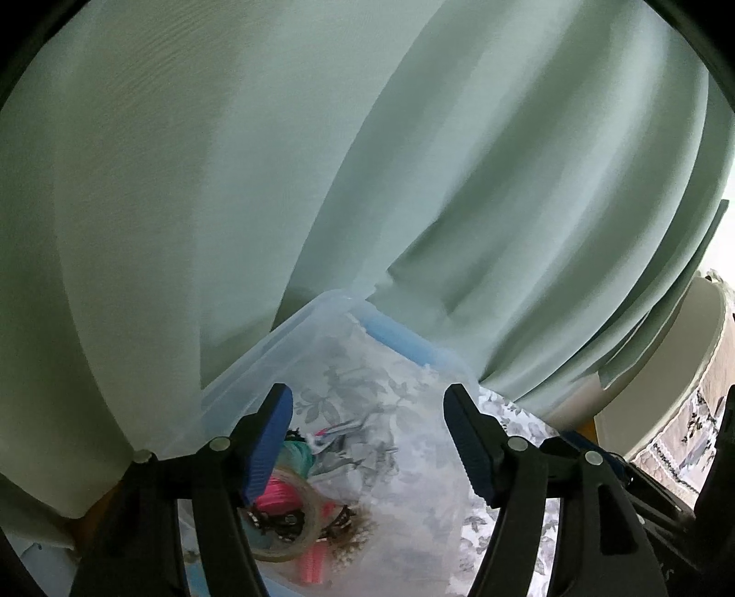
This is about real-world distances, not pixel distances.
Euclidean distance the point at (x=210, y=293) to the point at (x=233, y=444): 0.184m
spatial distance the point at (x=555, y=357) to the point at (x=362, y=161): 0.484m
Euclidean the point at (x=385, y=478)–the point at (x=454, y=220): 0.401m
camera proximity the point at (x=362, y=161) vs the point at (x=454, y=220): The point at (x=362, y=161)
range to the point at (x=385, y=478): 0.331m
distance camera to the point at (x=210, y=293): 0.221m
